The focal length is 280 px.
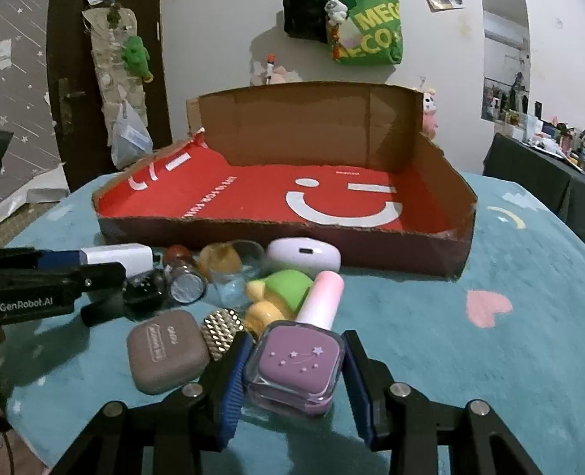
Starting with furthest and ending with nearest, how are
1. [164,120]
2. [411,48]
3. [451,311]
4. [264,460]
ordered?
[164,120] > [411,48] > [451,311] > [264,460]

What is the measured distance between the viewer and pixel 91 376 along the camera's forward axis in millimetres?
125

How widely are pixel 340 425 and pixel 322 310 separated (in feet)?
0.19

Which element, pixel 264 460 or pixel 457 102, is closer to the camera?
pixel 264 460

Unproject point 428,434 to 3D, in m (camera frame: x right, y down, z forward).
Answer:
(0.035, 0.048, 0.049)

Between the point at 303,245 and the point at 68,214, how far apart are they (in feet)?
1.52

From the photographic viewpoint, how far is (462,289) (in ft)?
0.60

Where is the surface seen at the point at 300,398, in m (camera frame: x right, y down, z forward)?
(0.003, 0.055, 0.083)

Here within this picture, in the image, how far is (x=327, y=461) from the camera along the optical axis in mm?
91

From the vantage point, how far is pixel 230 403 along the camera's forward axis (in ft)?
0.23

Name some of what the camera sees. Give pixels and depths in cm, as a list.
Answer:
- purple nail-polish bottle (296, 363): 9.2 cm

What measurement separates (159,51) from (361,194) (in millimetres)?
1615

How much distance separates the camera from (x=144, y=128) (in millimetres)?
1112

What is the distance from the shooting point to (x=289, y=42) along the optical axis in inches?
44.30

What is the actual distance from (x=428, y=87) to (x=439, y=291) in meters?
1.31

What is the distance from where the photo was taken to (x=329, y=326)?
0.12m

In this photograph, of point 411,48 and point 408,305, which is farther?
point 411,48

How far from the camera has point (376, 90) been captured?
34.7 centimetres
